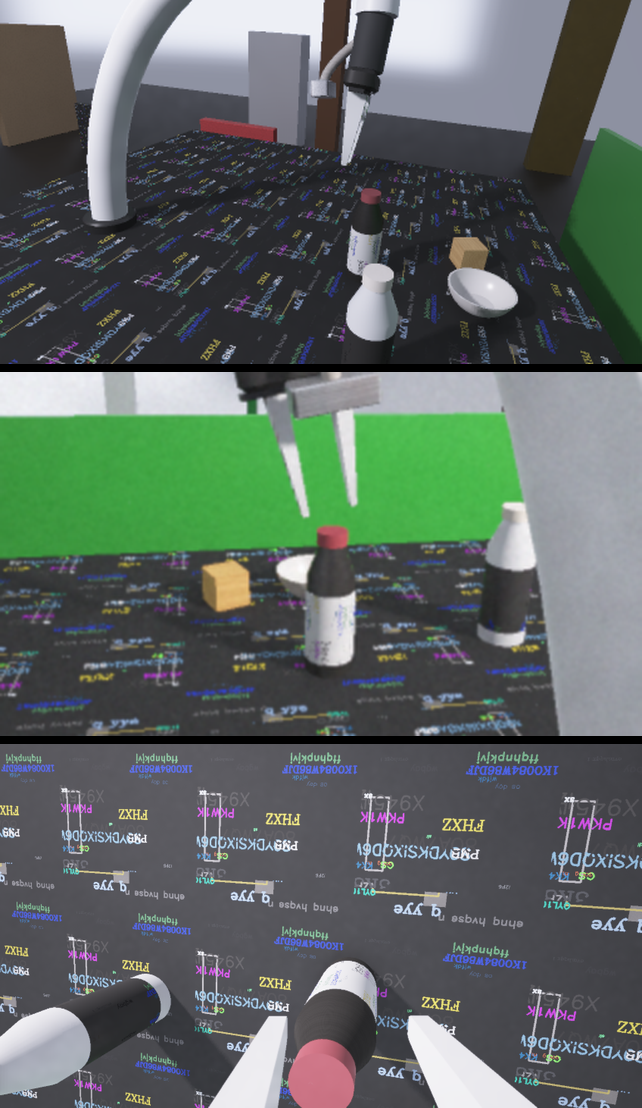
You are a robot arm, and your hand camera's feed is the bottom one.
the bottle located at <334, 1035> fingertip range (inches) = 2.5
